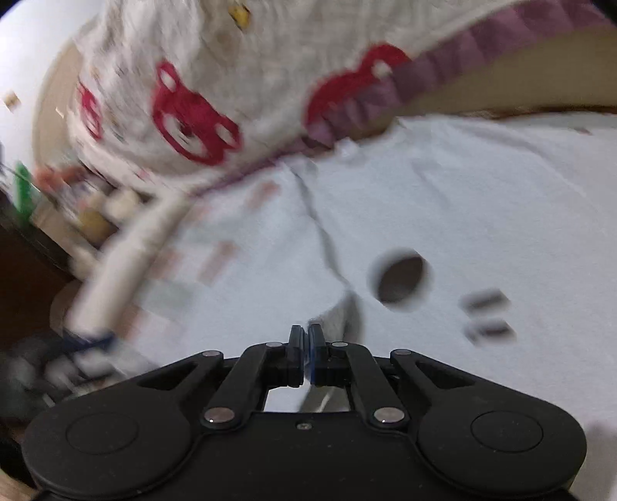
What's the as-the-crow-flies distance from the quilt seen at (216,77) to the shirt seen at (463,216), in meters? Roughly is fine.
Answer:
Approximately 0.41 meters.
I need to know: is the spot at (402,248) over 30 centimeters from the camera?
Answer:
nope
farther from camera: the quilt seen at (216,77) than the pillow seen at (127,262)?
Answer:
nope
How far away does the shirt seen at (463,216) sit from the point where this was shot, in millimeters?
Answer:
I'd estimate 189 millimeters.
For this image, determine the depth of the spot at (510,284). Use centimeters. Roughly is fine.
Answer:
Close to 14 centimeters.
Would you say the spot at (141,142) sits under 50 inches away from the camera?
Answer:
yep
